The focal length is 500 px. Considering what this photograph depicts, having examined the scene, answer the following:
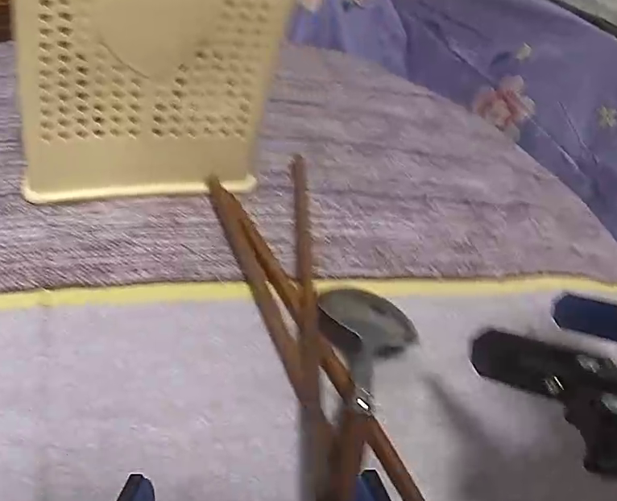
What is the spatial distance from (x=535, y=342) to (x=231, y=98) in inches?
7.24

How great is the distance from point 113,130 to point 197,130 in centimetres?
4.4

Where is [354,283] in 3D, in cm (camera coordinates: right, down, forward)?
(2.2, 1.6, 24.0)

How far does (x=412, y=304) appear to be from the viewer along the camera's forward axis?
0.784 feet

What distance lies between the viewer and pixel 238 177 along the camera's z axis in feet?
0.923

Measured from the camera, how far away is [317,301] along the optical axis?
20.9 cm

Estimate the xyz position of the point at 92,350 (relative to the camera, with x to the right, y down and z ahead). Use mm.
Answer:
(-80, 35, 168)

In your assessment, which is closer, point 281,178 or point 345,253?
point 345,253

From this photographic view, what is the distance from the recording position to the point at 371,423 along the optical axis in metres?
0.172

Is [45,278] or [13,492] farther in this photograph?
[45,278]

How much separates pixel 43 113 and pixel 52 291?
9.2 centimetres

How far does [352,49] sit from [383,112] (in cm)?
46.3

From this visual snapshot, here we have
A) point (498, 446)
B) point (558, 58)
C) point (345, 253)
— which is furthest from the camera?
point (558, 58)

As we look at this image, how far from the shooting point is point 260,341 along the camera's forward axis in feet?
0.633

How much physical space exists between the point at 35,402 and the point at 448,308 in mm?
193

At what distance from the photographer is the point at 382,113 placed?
477mm

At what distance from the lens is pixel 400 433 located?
173 millimetres

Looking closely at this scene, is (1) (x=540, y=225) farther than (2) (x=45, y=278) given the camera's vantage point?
Yes

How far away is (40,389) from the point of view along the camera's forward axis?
0.148 meters

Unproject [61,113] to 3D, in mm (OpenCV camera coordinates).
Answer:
(-117, -73, 216)

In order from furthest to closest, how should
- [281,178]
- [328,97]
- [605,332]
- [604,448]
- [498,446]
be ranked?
[328,97] > [281,178] > [605,332] > [498,446] > [604,448]

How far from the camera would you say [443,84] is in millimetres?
979

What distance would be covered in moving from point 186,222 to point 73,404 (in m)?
0.122
